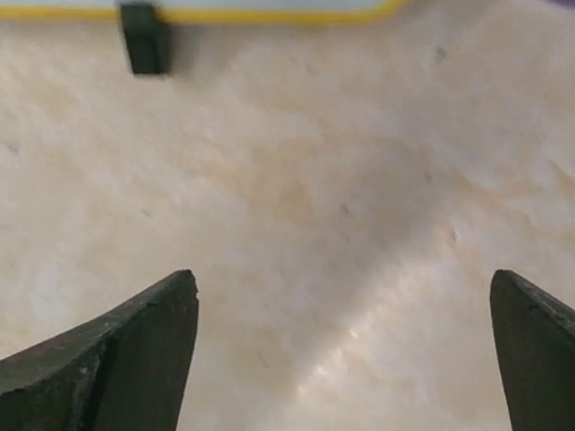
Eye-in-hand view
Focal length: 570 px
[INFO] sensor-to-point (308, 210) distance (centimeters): 26.6
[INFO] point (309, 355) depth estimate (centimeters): 27.6
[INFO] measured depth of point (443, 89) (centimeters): 25.0
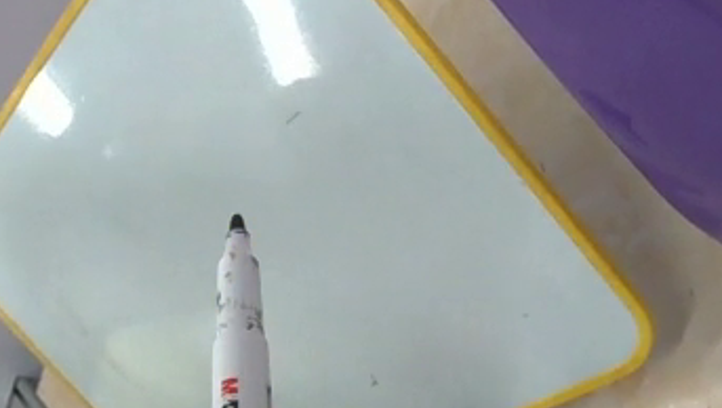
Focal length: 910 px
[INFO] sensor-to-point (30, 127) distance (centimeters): 46.8
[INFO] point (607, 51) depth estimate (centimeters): 28.3
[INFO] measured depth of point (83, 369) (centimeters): 55.0
